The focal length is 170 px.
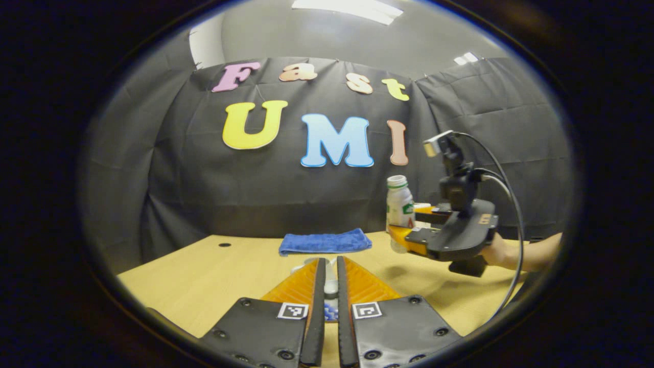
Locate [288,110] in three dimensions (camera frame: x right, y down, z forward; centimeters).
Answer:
(-22.4, -51.2, 80.8)

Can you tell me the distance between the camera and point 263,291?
297 millimetres

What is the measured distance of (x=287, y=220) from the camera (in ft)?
2.526

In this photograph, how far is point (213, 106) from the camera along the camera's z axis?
712 mm

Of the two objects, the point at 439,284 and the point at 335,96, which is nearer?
the point at 439,284

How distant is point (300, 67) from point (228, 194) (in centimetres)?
108.3

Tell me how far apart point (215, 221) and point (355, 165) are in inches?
32.44

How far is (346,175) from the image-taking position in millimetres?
830

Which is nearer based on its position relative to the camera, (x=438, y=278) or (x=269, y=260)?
(x=438, y=278)

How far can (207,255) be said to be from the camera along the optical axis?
17.33 inches

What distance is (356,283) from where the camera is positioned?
0.084 m

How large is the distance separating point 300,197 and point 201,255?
1.802ft

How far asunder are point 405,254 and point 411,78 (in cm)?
159.9

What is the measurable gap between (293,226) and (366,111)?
87.0cm

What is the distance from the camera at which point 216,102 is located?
71.7cm

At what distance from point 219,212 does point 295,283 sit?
0.830 meters

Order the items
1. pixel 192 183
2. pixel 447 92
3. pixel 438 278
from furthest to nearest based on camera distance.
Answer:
1. pixel 447 92
2. pixel 192 183
3. pixel 438 278

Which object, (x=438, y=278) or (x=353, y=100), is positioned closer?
(x=438, y=278)

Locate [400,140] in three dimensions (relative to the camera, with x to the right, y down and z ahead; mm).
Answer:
(454, -350, 918)

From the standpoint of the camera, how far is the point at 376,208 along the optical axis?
0.854m

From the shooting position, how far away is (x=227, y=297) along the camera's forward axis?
0.237 metres

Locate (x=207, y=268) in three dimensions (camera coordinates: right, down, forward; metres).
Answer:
(-0.379, 0.280, 0.346)

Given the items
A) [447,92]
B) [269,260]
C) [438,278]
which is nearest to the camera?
[438,278]
